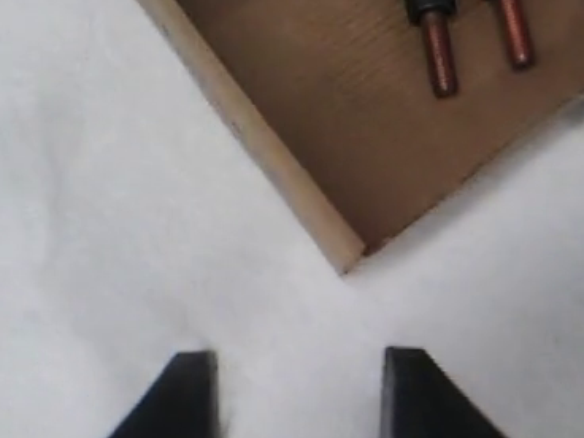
what is distance of the spot at (86, 218) to the camera
Answer:
282 millimeters
Estimate, in the real 3D scene, the distance from the spot at (148, 69) to the spot at (489, 197).
Answer:
135 millimeters
In this picture, how far from the camera is the cardboard box at (229, 92)?
Answer:
236 millimeters
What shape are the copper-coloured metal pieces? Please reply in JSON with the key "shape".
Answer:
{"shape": "cylindrical"}
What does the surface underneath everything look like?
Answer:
It is a plain, whitish surface.
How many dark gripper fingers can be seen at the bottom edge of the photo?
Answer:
Two gripper fingers can be seen.
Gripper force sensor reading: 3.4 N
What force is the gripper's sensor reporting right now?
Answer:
The gripper force sensor is reporting 3.4 N.
